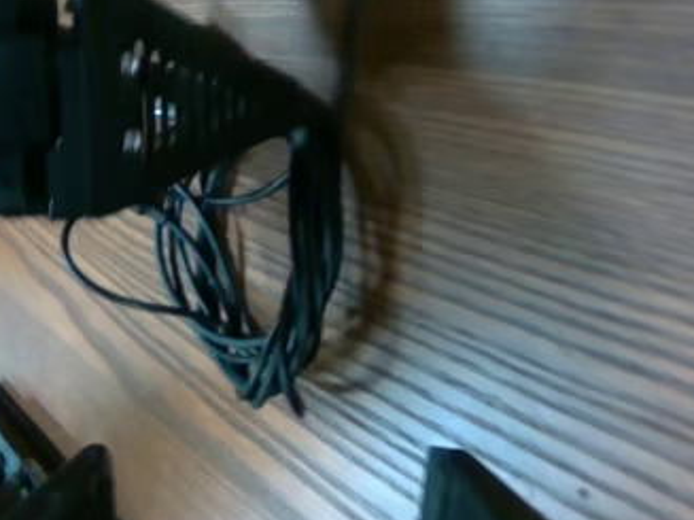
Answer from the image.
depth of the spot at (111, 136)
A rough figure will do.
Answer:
17 centimetres
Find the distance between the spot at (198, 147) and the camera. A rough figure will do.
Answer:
20 centimetres
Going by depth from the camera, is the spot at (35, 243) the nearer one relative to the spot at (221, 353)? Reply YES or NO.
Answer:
NO
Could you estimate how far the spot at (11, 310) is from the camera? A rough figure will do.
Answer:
50 centimetres
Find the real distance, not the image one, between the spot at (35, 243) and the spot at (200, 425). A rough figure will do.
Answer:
21 centimetres
